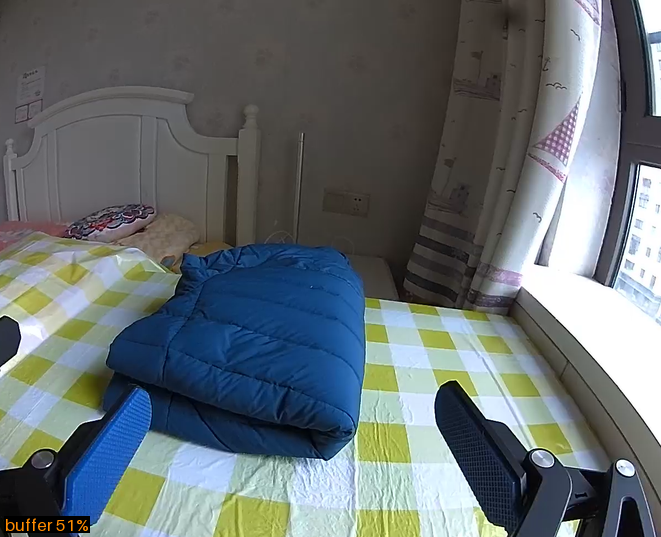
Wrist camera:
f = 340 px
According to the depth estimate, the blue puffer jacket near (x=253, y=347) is 30.5 cm from the camera.
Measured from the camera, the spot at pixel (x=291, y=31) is 112.8 cm away.
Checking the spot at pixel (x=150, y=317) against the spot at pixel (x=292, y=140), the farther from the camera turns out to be the spot at pixel (x=292, y=140).
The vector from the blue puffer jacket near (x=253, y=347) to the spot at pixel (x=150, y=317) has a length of 12.2 cm.
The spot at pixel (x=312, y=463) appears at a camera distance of 29.4 cm.
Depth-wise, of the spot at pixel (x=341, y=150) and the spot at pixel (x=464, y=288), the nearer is the spot at pixel (x=464, y=288).
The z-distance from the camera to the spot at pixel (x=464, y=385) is 43.5 cm.
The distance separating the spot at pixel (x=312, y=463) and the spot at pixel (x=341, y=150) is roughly 117.7 cm.
